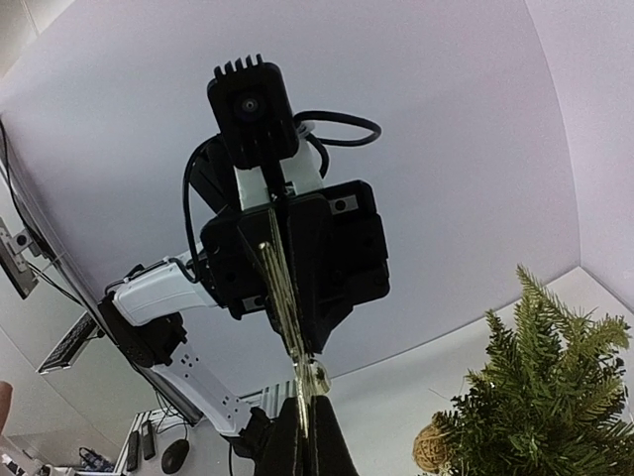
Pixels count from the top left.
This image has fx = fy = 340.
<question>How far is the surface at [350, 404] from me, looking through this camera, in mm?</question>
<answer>Estimated at 661mm.</answer>
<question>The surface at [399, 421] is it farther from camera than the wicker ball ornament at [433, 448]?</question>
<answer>Yep</answer>
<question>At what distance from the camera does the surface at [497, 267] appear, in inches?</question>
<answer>Around 25.0in.</answer>
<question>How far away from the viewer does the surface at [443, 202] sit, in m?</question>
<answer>Estimated at 0.580m.</answer>
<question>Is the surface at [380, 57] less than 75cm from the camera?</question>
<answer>Yep</answer>
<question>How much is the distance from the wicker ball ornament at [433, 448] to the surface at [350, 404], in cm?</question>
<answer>Approximately 41.9cm.</answer>
